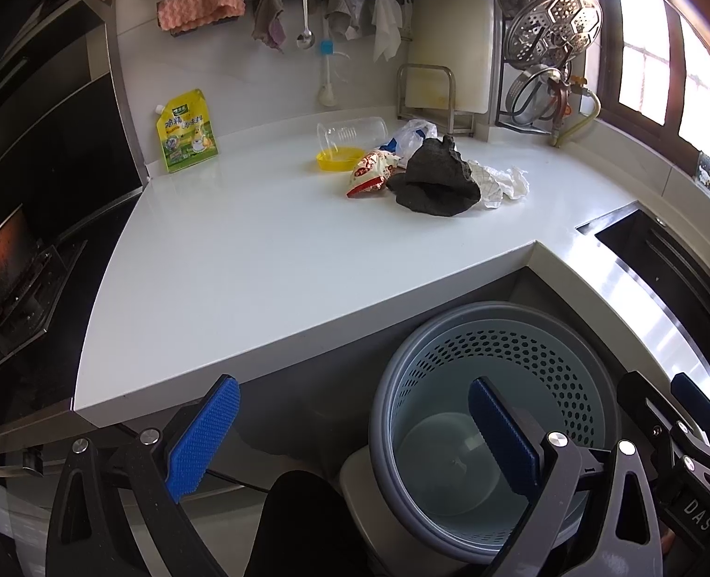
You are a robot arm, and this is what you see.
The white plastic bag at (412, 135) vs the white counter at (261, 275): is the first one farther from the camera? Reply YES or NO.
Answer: YES.
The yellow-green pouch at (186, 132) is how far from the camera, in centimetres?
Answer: 48.7
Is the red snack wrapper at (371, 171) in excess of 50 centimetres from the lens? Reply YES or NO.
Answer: NO.
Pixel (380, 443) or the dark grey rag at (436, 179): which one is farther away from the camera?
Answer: dark grey rag at (436, 179)
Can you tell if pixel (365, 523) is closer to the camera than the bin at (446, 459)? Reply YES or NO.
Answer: YES.
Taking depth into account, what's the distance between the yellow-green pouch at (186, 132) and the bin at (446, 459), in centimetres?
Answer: 82.6
